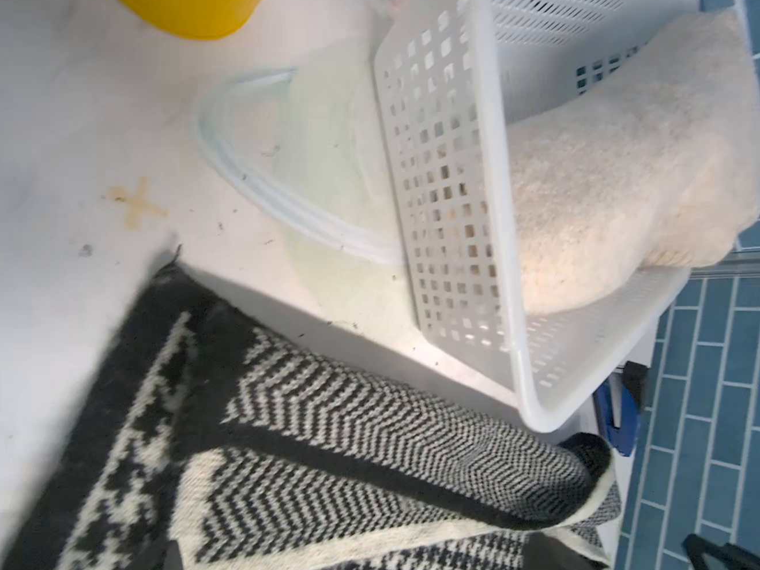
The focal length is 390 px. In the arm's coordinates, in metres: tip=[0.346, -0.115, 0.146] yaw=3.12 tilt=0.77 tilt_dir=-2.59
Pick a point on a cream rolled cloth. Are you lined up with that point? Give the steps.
Cream rolled cloth: at (620, 153)
Where the gripper would land, going straight down: (193, 413)
Error right in the image ≈ 0.251 m
Error up in the image ≈ 0.140 m
Image right, in the arm's axes = (cos(yaw), sin(yaw)) = (cos(3.12), sin(3.12)) = (-1.000, 0.022)
Image up, in the arm's axes = (-sin(yaw), cos(yaw)) = (-0.022, -1.000)
Move = error right · image right + error up · image up = 0.251 · (-1.000, 0.022) + 0.140 · (-0.022, -1.000) = (-0.254, -0.134) m
Goal = tip + move = (0.346, -0.115) + (-0.254, -0.134) = (0.092, -0.249) m
Length of the move = √((-0.254)² + (-0.134)²) = 0.287 m
Lined up (within 0.02 m)? 0.287 ≥ 0.02, so no
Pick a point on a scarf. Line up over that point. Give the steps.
Scarf: at (349, 495)
Where the gripper would land, going straight down: (193, 413)
Error right in the image ≈ 0.098 m
Error up in the image ≈ -0.071 m
Image right, in the arm's axes = (cos(yaw), sin(yaw)) = (cos(3.12), sin(3.12)) = (-1.000, 0.022)
Image up, in the arm's axes = (-sin(yaw), cos(yaw)) = (-0.022, -1.000)
Move = error right · image right + error up · image up = 0.098 · (-1.000, 0.022) + (-0.071) · (-0.022, -1.000) = (-0.096, 0.073) m
Goal = tip + move = (0.346, -0.115) + (-0.096, 0.073) = (0.250, -0.042) m
Length of the move = √((-0.096)² + 0.073²) = 0.121 m
Lined up before the move (within 0.02 m)? 0.121 ≥ 0.02, so no
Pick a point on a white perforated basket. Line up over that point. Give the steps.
White perforated basket: at (444, 194)
Where the gripper would land, going straight down: (193, 413)
Error right in the image ≈ 0.120 m
Error up in the image ≈ 0.105 m
Image right, in the arm's axes = (cos(yaw), sin(yaw)) = (cos(3.12), sin(3.12)) = (-1.000, 0.022)
Image up, in the arm's axes = (-sin(yaw), cos(yaw)) = (-0.022, -1.000)
Move = error right · image right + error up · image up = 0.120 · (-1.000, 0.022) + 0.105 · (-0.022, -1.000) = (-0.122, -0.102) m
Goal = tip + move = (0.346, -0.115) + (-0.122, -0.102) = (0.224, -0.217) m
Length of the move = √((-0.122)² + (-0.102)²) = 0.159 m
Lined up before the move (within 0.02 m)? 0.159 ≥ 0.02, so no
